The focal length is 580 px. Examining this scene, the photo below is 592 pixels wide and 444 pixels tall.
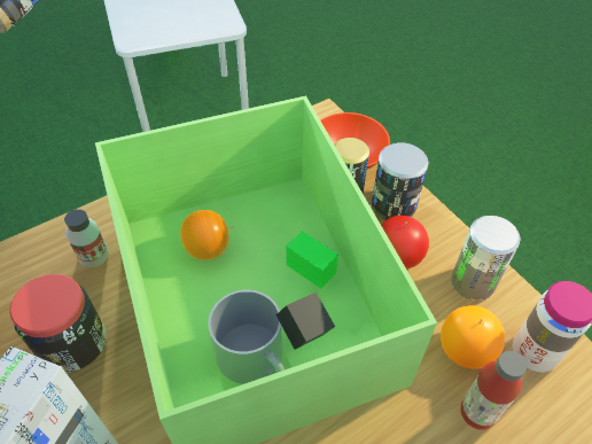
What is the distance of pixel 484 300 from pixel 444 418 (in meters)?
0.195

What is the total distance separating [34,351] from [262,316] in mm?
282

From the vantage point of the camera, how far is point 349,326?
799 mm

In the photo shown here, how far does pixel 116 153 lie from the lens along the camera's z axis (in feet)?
2.629

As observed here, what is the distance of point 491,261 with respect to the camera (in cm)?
74.8

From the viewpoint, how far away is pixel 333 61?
8.694 ft

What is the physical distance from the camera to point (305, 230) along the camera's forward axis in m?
0.906

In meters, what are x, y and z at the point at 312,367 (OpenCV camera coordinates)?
(0.017, 0.149, 0.586)

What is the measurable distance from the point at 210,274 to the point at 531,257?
1.459 m

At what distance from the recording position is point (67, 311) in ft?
2.271

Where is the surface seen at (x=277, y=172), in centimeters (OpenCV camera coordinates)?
(-3.0, -8.0, 94.3)

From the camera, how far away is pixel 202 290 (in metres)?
0.835

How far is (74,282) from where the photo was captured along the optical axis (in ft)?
2.354

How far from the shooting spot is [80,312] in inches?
27.70

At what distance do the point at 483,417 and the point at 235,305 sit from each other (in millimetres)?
337

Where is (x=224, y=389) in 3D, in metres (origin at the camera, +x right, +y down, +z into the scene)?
(-0.092, 0.216, 0.741)
